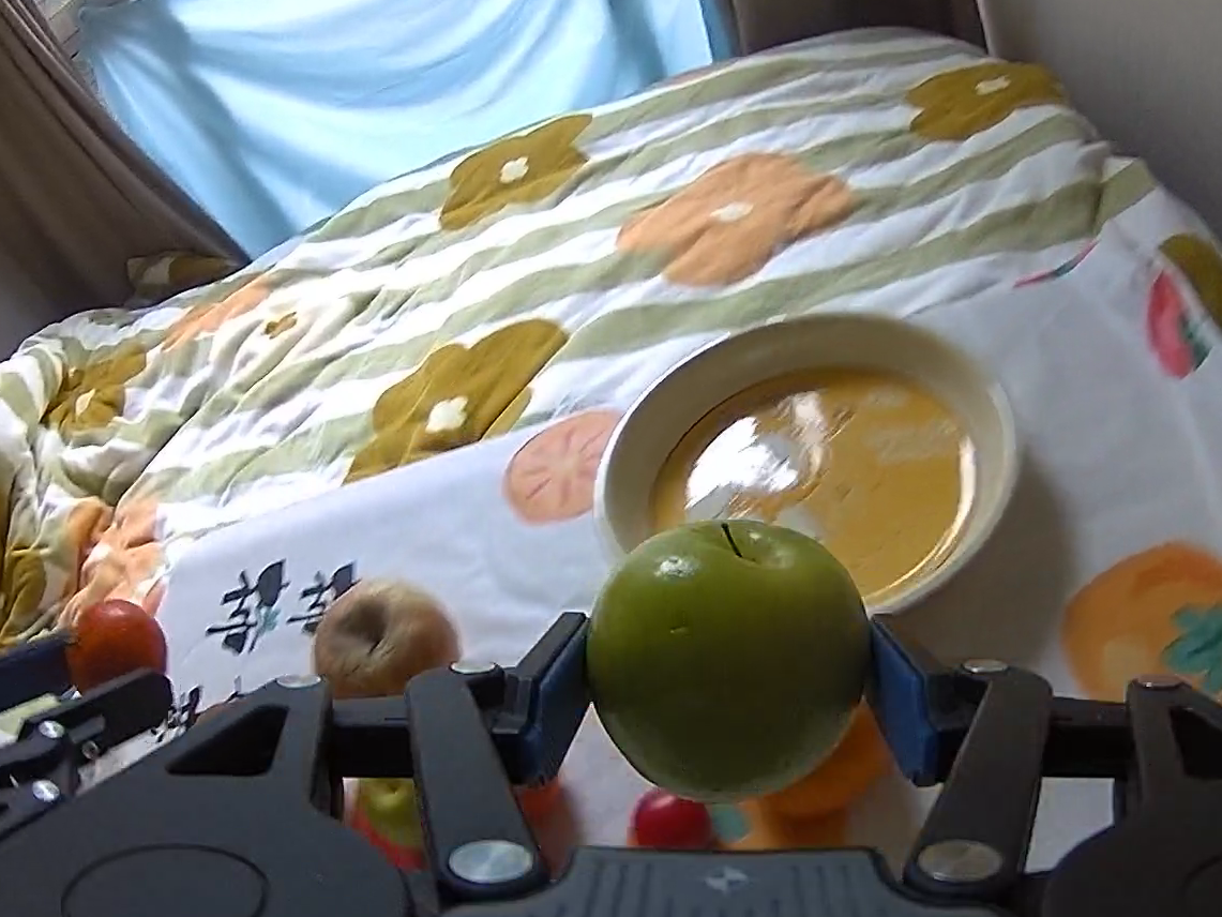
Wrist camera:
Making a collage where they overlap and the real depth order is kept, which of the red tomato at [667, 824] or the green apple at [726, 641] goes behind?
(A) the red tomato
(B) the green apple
(A) the red tomato
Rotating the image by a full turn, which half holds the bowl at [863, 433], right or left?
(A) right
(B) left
(A) right
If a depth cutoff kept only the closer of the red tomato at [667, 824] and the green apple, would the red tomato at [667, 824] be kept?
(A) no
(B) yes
(A) no
